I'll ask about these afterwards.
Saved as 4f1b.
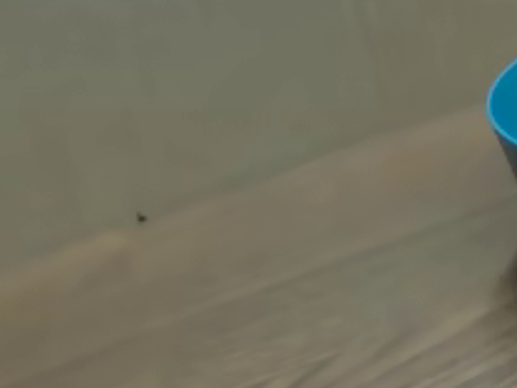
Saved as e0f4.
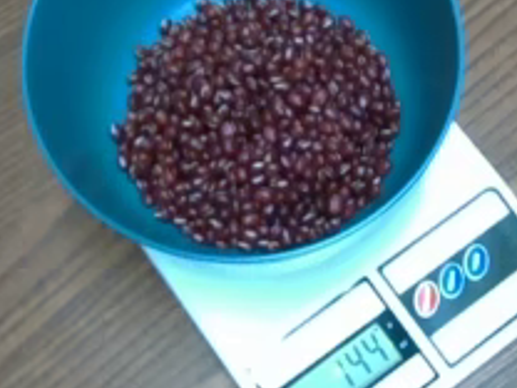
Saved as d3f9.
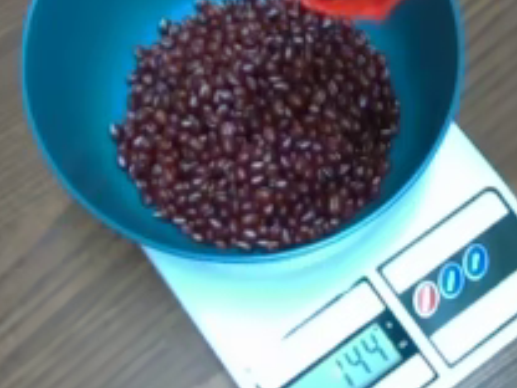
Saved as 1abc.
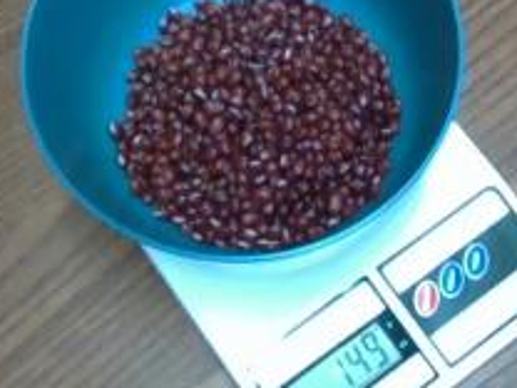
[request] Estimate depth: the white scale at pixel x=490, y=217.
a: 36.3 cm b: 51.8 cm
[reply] a
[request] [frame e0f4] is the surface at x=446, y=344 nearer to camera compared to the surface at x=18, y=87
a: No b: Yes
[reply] b
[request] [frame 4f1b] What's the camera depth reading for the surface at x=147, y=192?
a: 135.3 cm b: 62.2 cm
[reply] b
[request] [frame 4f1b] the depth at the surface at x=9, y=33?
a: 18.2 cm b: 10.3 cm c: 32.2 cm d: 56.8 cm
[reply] d
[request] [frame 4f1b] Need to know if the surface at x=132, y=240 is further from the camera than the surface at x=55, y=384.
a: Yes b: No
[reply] a
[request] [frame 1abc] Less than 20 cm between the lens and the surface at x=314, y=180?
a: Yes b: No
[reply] b
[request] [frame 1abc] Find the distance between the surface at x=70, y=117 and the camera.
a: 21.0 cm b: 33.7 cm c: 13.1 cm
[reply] b
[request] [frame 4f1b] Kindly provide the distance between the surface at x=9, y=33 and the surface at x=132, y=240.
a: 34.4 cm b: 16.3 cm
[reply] b
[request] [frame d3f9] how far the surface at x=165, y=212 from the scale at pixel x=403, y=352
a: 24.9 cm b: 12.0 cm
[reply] b
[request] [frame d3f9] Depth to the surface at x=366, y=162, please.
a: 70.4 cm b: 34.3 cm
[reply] b
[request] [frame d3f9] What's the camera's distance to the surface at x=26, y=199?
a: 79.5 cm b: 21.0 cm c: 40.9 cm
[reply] c
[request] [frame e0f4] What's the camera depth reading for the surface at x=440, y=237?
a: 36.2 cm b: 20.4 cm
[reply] a
